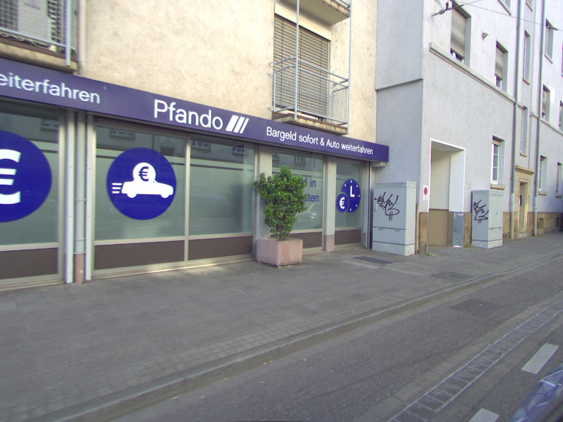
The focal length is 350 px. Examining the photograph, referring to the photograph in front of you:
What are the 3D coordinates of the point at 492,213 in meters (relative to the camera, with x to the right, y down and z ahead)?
(6.76, 0.07, 11.42)

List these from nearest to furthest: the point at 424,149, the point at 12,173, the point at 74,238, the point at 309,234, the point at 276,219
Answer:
1. the point at 12,173
2. the point at 74,238
3. the point at 276,219
4. the point at 309,234
5. the point at 424,149

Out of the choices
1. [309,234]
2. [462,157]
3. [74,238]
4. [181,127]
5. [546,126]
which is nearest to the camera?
[74,238]

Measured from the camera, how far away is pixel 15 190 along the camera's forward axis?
471 centimetres

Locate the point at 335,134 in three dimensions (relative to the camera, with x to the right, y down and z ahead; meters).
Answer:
(1.28, -1.76, 8.40)

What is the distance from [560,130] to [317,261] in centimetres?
1967

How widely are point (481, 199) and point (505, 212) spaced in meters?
1.46

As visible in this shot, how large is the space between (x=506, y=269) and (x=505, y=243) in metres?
5.07

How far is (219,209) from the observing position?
696 cm

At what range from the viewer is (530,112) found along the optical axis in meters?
16.0

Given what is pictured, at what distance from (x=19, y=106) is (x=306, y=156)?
723 centimetres

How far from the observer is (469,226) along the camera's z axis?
38.0 feet

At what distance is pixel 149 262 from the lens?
5996 mm

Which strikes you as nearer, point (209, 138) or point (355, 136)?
point (209, 138)

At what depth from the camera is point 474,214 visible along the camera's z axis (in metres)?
11.7

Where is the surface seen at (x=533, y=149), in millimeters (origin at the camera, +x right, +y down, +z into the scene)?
(11480, -2716, 16261)

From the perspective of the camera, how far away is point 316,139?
7.96 m

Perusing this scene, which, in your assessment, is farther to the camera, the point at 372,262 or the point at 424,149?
the point at 424,149

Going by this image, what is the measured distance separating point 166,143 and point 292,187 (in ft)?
11.2

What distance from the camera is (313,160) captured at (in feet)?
30.5

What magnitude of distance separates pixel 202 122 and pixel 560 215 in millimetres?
22237

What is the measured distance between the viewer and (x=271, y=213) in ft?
24.9

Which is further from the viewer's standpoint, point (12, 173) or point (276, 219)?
point (276, 219)
